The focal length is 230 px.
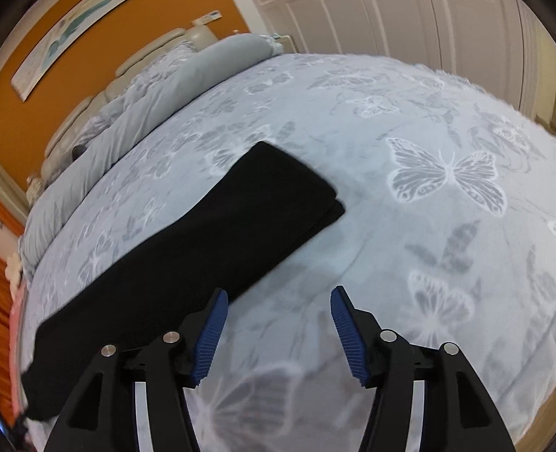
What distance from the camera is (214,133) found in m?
0.389

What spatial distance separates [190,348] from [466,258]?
17.4 cm

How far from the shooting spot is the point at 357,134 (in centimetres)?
23.2

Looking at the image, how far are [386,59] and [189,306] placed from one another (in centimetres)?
58.8

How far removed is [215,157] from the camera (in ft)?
1.055

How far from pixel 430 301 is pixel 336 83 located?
374 mm

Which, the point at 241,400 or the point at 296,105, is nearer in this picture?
the point at 241,400

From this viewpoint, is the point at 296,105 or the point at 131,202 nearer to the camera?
the point at 296,105

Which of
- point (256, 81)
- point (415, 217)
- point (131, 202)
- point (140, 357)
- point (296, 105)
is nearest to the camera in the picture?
point (140, 357)

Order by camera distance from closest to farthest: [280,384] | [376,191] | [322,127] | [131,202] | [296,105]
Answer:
[280,384], [376,191], [322,127], [296,105], [131,202]

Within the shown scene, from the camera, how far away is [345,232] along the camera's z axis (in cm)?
17.0

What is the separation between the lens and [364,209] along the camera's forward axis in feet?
0.572

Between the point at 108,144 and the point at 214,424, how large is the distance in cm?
97.4

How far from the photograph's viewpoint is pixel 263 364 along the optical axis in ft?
0.437

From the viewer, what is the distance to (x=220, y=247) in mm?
193

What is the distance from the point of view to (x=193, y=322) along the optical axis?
0.276ft

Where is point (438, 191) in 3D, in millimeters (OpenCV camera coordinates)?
(135, -31, 156)

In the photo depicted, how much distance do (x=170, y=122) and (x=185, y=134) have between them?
0.877ft

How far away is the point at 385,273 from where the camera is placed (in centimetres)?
14.0

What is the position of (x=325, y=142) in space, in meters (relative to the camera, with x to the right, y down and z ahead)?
(0.054, -0.096, 0.243)

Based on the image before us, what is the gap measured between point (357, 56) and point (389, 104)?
31.7cm

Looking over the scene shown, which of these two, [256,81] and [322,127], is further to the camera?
[256,81]

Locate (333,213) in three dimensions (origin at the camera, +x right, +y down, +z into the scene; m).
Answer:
(0.045, -0.010, 0.181)
